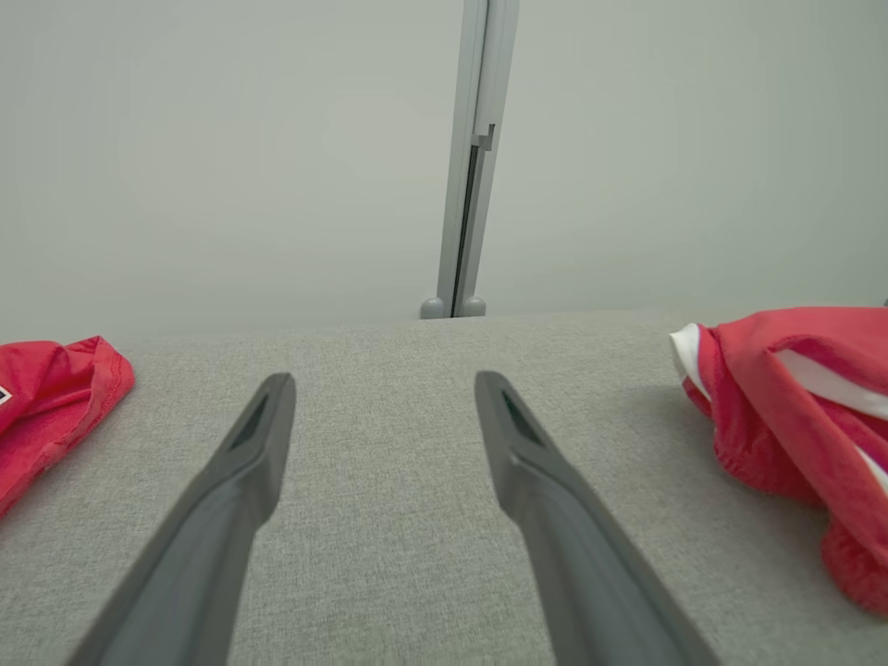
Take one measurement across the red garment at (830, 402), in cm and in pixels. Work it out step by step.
True span ~ 12.3 cm
Opposite edges: (830, 308), (830, 572)
Span in pixels = 572 - 308 = 264 px
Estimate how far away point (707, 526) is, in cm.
21.6
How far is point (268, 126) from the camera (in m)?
0.58
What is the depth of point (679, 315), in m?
0.45
